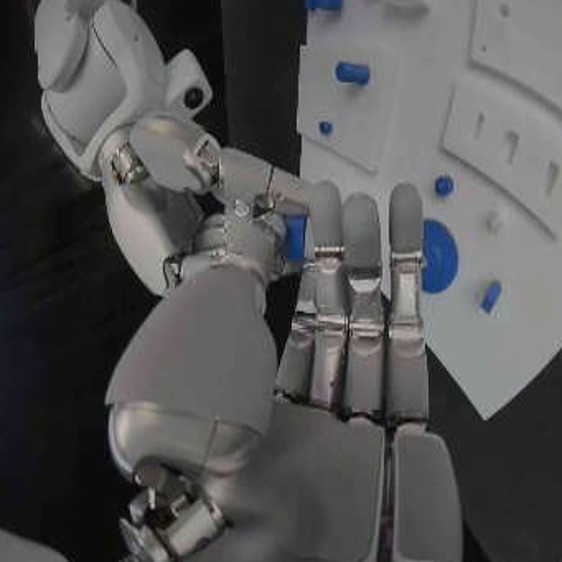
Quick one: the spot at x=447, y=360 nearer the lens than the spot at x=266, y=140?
Yes
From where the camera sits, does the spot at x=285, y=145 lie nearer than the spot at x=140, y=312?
Yes
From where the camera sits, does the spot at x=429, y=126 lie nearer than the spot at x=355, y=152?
Yes
